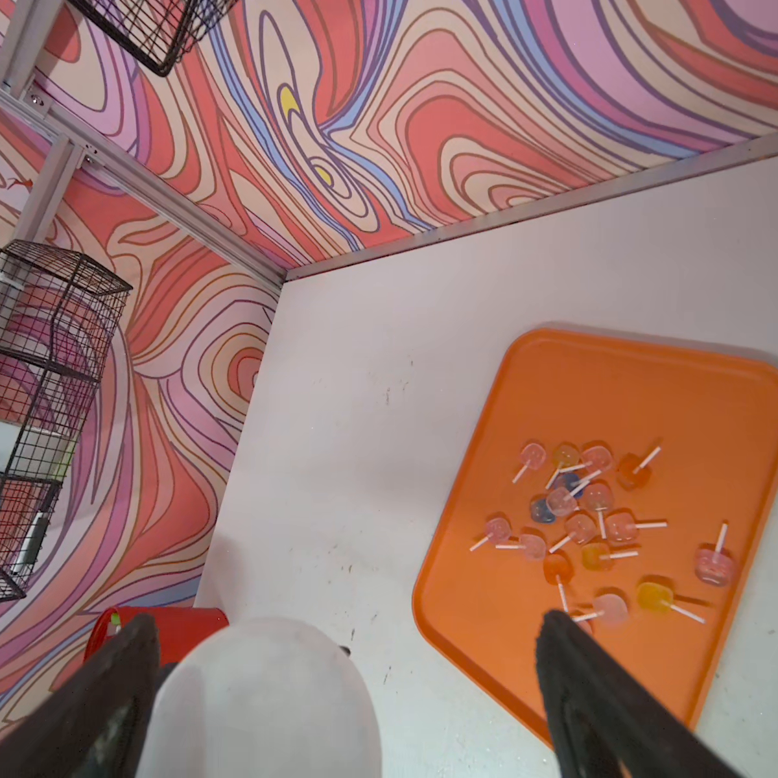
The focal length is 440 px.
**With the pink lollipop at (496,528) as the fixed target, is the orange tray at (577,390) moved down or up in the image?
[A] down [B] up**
A

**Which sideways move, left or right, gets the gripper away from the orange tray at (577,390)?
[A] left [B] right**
A

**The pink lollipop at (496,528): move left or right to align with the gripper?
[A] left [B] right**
A

